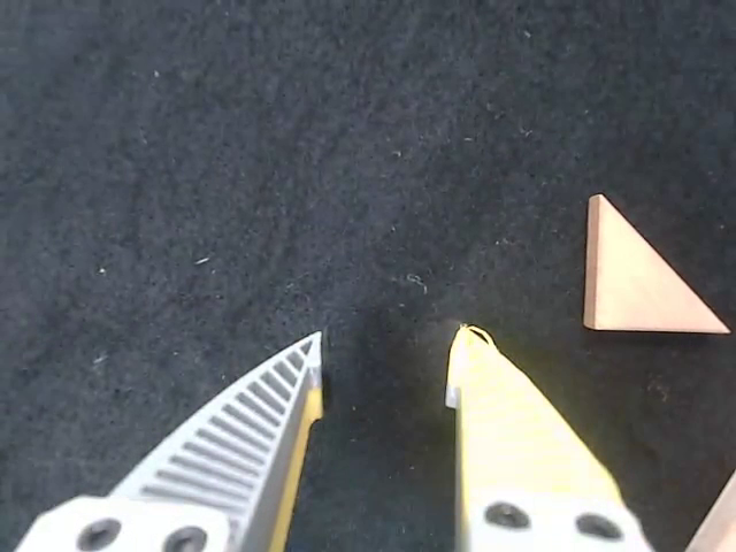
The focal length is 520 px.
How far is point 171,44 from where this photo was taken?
0.14 m

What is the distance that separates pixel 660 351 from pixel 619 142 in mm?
58

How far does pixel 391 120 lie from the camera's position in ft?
0.47

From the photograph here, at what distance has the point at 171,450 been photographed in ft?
0.29

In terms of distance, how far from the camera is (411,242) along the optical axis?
142 mm

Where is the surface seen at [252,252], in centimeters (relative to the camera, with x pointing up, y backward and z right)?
(0.5, -14.2, -2.8)

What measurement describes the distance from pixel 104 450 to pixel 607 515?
12.5 cm

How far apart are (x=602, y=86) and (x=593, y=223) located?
0.123 feet

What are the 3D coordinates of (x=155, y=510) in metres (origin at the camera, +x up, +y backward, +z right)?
(-0.033, -0.072, -0.028)

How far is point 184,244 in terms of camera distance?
143 mm

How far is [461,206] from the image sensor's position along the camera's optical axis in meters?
0.14

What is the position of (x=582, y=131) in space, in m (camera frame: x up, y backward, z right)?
(0.037, -0.142, 0.061)

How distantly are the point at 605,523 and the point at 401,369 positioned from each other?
2.86 inches

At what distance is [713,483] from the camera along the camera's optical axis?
141 mm

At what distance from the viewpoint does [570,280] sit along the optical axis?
142 millimetres

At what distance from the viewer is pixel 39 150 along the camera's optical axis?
0.471 feet

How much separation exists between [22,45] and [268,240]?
87mm

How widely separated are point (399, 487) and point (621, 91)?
0.12m
